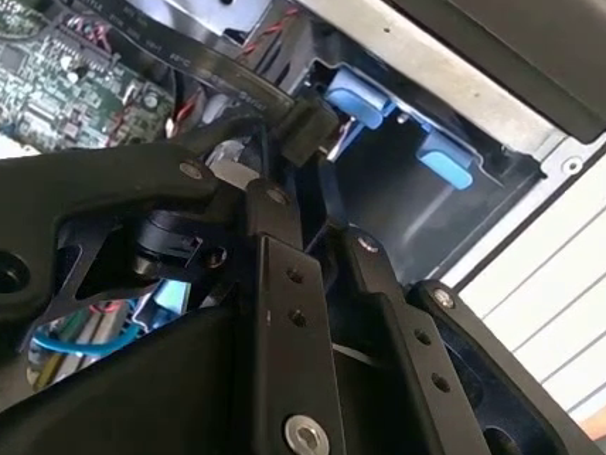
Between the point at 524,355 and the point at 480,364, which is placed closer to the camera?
the point at 480,364

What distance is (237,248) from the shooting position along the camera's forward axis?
0.11 meters

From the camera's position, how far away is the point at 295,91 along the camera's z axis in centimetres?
15.2

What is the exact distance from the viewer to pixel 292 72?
159 mm

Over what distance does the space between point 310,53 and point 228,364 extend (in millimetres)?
98

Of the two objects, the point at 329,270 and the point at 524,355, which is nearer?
the point at 329,270

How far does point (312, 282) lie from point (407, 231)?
0.12 m

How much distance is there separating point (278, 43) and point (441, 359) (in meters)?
0.13

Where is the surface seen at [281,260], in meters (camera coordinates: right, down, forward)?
(-0.004, 0.006, 0.098)

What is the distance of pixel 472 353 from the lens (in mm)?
111

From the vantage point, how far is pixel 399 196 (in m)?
0.22

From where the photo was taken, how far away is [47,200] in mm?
83

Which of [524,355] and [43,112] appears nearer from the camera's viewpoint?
[43,112]

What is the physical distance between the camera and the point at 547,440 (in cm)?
9.5

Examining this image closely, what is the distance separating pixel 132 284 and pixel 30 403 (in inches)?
1.96

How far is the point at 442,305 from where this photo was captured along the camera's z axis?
0.392ft

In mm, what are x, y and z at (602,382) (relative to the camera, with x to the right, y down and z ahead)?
(216, 111, 426)

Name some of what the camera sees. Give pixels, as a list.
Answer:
- disk wire (305, 129)
